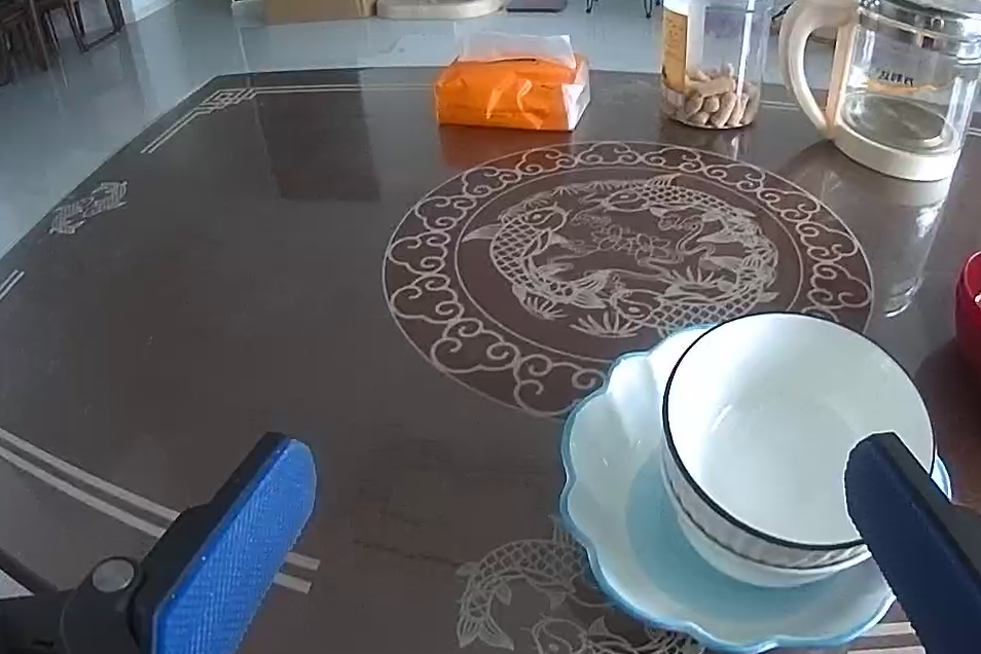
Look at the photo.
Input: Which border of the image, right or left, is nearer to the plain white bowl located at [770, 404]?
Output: Right.
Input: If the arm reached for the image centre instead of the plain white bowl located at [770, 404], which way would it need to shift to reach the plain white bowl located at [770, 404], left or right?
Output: Right.
